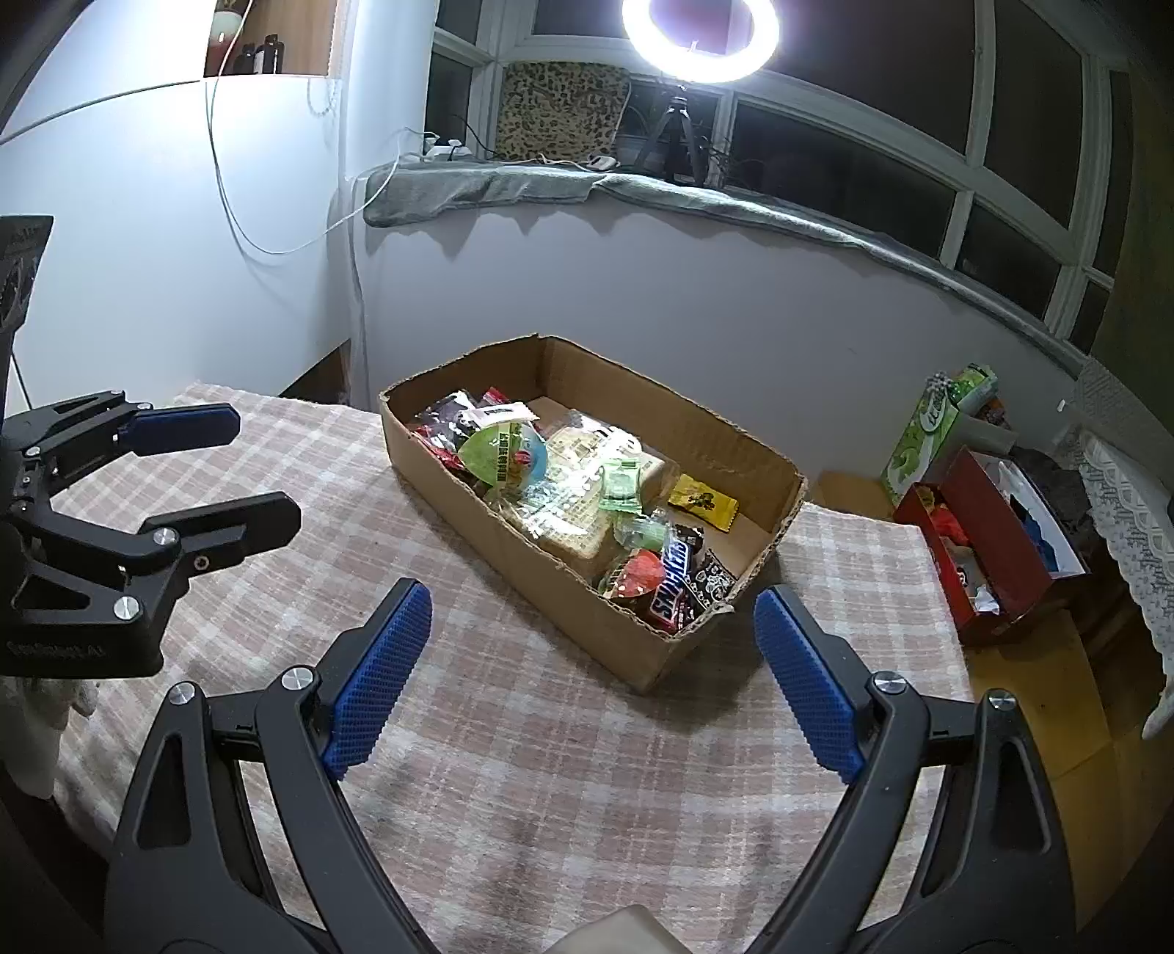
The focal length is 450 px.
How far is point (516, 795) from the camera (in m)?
0.16
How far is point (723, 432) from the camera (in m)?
0.31
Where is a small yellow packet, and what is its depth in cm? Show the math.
Pixel: (690, 494)
Opposite edges: (674, 487), (734, 518)
Apparent size = √((734 - 674)² + (518 - 487)²) = 68 px
Real size ≈ 4.8 cm
Distance = focal length × real size / apparent size = 450 × 4.8 / 68 = 31.8 cm
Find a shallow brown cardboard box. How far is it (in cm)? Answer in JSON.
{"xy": [527, 369], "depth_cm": 39.4}
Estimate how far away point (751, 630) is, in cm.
24.7
